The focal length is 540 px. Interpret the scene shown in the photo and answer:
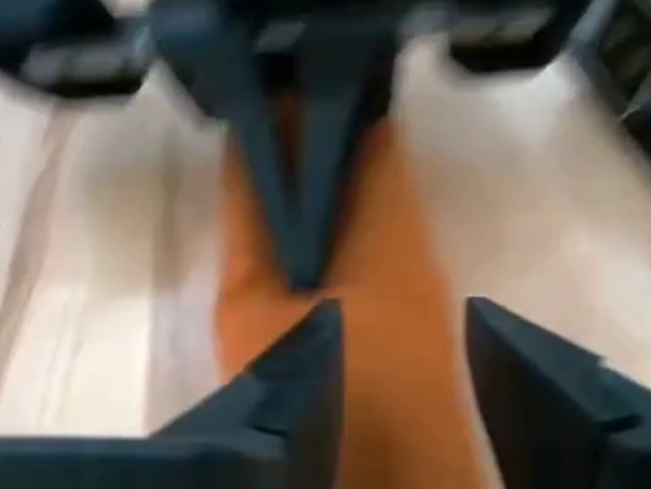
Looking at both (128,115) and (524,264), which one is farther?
(128,115)

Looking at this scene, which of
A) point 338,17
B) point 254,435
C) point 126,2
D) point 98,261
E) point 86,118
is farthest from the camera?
point 126,2

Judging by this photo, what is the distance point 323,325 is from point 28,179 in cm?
17.4

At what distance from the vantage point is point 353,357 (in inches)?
6.12

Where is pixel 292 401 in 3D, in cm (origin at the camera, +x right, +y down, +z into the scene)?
(-0.4, 1.9, 6.5)

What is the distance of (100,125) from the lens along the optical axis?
0.771 ft

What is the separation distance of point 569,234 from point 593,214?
15mm

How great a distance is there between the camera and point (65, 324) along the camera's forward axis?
0.174m

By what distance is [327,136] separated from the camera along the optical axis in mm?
162

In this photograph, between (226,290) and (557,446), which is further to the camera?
(226,290)

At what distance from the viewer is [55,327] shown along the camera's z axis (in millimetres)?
173

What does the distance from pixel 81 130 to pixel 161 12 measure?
9.5 cm

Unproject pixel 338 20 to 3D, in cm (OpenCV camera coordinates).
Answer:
(0.4, -6.7, 15.8)

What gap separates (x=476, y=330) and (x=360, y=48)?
9.8 cm

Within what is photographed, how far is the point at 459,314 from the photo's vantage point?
0.170m

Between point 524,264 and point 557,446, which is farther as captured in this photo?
point 524,264

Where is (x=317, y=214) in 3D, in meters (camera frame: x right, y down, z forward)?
(-0.002, -0.009, 0.165)

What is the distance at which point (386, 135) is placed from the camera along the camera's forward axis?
8.91 inches

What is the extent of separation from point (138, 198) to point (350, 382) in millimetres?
112

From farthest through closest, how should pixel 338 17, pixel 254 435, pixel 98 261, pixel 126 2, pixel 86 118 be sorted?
pixel 126 2
pixel 86 118
pixel 98 261
pixel 338 17
pixel 254 435

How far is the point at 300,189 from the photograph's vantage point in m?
0.166

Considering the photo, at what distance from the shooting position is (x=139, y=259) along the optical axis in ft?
0.622

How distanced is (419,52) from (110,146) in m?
0.153
